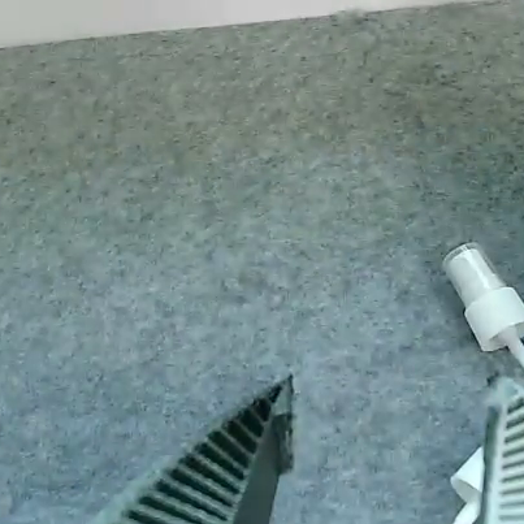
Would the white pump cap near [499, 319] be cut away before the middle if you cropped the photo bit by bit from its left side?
No
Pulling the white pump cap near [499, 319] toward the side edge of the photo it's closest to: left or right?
Right
